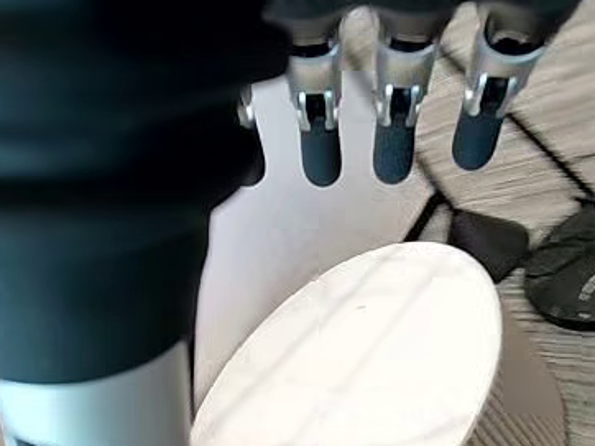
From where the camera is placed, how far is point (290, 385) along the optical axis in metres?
0.799

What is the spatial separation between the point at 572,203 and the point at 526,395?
65.5 cm

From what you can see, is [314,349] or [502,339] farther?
[314,349]

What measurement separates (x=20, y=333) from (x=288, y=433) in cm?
68.8

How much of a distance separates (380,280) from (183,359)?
75.2cm

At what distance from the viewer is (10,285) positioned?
7.7 centimetres

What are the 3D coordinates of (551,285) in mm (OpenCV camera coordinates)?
(470, 117, 959)

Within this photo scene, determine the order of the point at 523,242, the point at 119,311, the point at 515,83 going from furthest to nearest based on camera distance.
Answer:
1. the point at 523,242
2. the point at 515,83
3. the point at 119,311

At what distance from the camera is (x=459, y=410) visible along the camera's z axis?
0.565 metres

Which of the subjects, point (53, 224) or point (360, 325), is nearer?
point (53, 224)

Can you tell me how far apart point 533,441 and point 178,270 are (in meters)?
0.714

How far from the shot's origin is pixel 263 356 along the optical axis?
0.917 metres

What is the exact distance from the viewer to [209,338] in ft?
3.418

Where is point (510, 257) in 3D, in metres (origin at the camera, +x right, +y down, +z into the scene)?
(0.457, 0.076, 1.117)

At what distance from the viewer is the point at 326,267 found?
1290 mm

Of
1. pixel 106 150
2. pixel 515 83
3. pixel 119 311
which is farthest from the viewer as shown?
pixel 515 83

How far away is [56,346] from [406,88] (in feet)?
0.375

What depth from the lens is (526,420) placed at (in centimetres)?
65.5

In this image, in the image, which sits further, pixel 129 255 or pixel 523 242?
pixel 523 242

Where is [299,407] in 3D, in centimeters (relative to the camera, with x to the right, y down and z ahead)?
(0.4, 27.2, 74.2)

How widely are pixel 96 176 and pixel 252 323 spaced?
1070 mm

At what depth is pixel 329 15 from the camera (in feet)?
0.307

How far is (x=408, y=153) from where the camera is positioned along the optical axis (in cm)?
17.8
